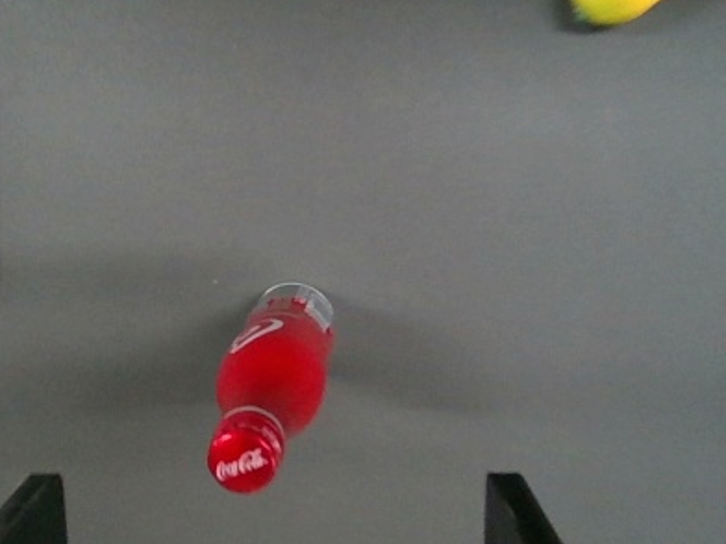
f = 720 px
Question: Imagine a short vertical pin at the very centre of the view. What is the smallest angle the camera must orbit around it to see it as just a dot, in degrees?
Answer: 12

